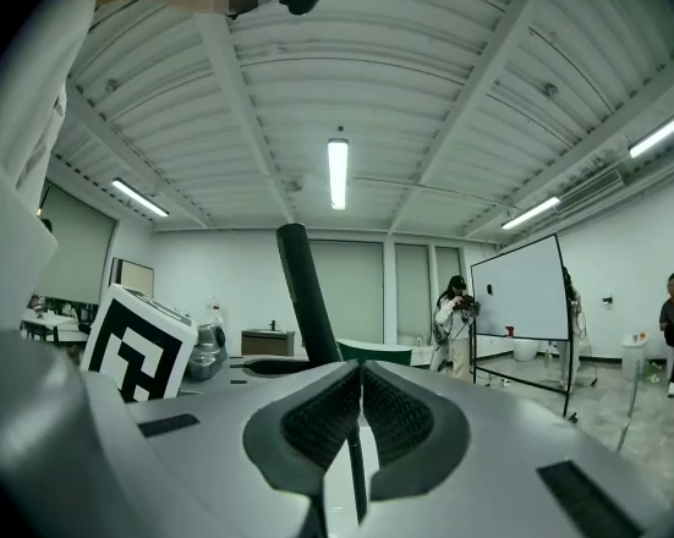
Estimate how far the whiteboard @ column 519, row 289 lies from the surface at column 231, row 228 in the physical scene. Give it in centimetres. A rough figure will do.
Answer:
735cm
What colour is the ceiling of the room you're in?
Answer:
The ceiling is white.
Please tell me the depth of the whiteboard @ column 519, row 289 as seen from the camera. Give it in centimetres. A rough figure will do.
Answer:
195cm
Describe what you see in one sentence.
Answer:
A fisheye view past a gripper's two dark textured jaws shows a dark stick-like object, a cube with a black-and-white marker, and a bright room where people stand near a whiteboard on a stand.
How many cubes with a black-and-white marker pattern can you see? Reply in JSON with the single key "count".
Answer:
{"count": 1}
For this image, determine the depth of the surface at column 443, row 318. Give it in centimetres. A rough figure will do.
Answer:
255cm
